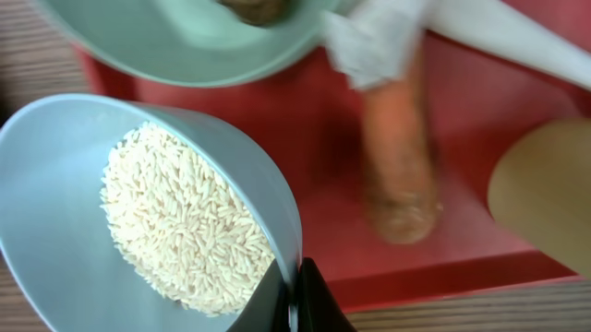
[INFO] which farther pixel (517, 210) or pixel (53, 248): pixel (517, 210)
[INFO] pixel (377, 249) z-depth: 8 in
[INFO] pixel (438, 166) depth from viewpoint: 7 in
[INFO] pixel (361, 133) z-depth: 6 in
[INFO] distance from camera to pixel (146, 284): 5 in
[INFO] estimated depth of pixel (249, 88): 6 in
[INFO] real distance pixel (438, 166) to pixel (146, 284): 6 in
